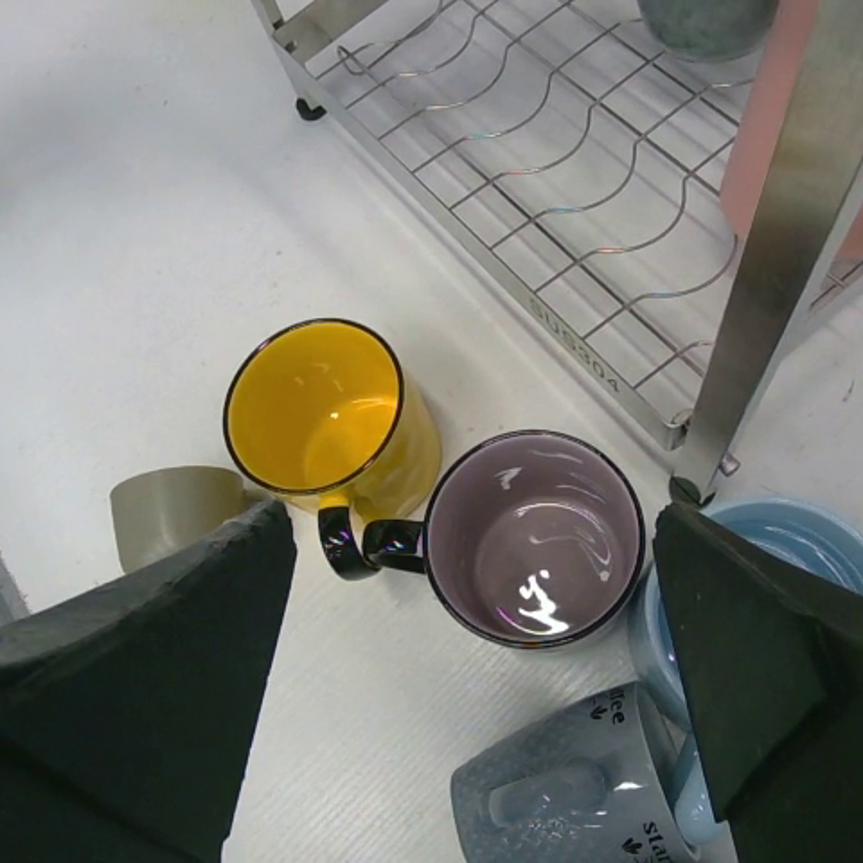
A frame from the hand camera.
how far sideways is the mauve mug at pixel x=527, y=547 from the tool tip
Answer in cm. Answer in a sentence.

The off-center distance of the mauve mug at pixel x=527, y=547 from the gripper centerline is 2.5 cm to the right.

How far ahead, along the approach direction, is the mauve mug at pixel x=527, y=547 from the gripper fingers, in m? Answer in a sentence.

Moving straight along its axis, the tool tip reaches the level of the mauve mug at pixel x=527, y=547 after 0.100 m.

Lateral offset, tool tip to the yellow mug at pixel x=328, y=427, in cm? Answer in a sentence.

Lining my fingers up with the yellow mug at pixel x=328, y=427 takes a sideways move of 8.7 cm to the left.

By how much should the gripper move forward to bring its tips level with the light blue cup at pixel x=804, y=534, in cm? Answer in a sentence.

In the gripper's forward direction, the gap from the tips to the light blue cup at pixel x=804, y=534 measures 6.0 cm.

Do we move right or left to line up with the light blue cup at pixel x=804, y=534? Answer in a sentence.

Measured against the claw, the light blue cup at pixel x=804, y=534 lies right.

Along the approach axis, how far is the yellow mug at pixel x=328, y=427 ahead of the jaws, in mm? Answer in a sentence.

Only counting the approach direction, the yellow mug at pixel x=328, y=427 is forward of the fingertip plane by 178 mm.

